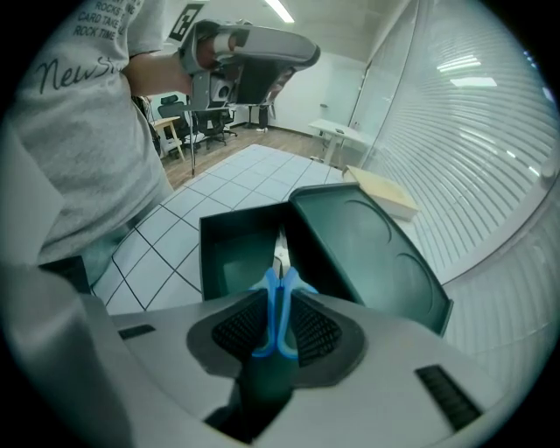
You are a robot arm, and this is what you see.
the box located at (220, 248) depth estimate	175mm
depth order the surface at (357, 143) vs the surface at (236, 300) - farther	the surface at (357, 143)
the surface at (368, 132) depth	1029mm
